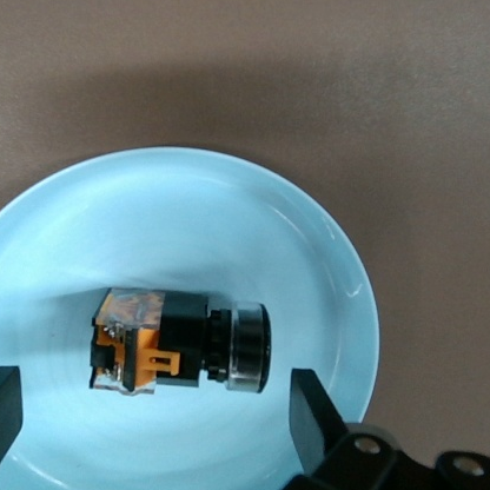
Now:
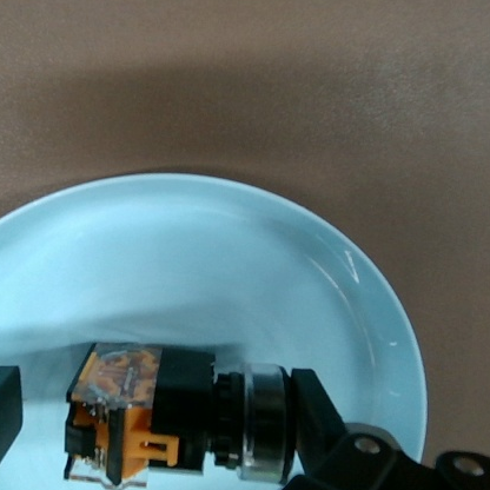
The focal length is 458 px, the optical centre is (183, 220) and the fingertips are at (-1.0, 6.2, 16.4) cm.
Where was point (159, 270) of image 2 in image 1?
[162, 228]
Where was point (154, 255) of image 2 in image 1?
[158, 216]
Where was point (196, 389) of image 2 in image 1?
[193, 318]
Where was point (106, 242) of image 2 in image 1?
[118, 205]
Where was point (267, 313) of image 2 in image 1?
[251, 264]
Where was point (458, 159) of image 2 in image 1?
[407, 138]
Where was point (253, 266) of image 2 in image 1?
[240, 225]
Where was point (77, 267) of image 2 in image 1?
[95, 226]
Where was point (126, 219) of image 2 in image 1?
[134, 186]
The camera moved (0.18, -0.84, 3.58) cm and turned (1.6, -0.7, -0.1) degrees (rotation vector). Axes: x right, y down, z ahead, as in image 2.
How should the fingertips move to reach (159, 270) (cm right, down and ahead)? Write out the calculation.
Match in image 1: (162, 228)
Lens distortion: small
Without the rotation = (162, 228) rotated by (-1.6, 0.7, 0.1) degrees = (168, 241)
Shift in y = 241 - 270 = -29 px
Pixels from centre = 241 - 220 = 21 px
Depth = (focal length * move down - pixels from centre * move ahead) / shift = (458 * (-0.84) - 21 * 3.58) / (-29) = (-384.72 - 75.18) / (-29) = -459.9 / (-29) = 15.9 cm
Right of the camera = (x - centre x) * depth / focal length = (159 - 183) * 15.9 / 458 = -0.8 cm
Down from the camera = (y - centre y) * depth / focal length = (270 - 220) * 15.9 / 458 = 1.7 cm
From the fingertips = (right, down, depth) - fingertips = (-0.8, 1.7, 15.9) - (-1.0, 6.2, 16.4) = (0.2, -4.5, -0.5) cm
Between the fingers? no
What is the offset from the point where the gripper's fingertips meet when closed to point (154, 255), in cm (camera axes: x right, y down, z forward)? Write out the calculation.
Match in image 1: (158, 216)
Lens distortion: small
Without the rotation = (158, 216) rotated by (-1.6, 0.7, 0.1) degrees = (164, 229)
Shift in y = 229 - 255 = -26 px
Pixels from centre = 229 - 220 = 9 px
Depth = (focal length * move down - pixels from centre * move ahead) / shift = (458 * (-0.84) - 9 * 3.58) / (-26) = (-384.72 - 32.22) / (-26) = -416.94 / (-26) = 16.0 cm
Right of the camera = (x - centre x) * depth / focal length = (154 - 183) * 16.0 / 458 = -1.0 cm
Down from the camera = (y - centre y) * depth / focal length = (255 - 220) * 16.0 / 458 = 1.2 cm
From the fingertips = (right, down, depth) - fingertips = (-1.0, 1.2, 16.0) - (-1.0, 6.2, 16.4) = (0.0, -5.0, -0.4) cm
Between the fingers? no
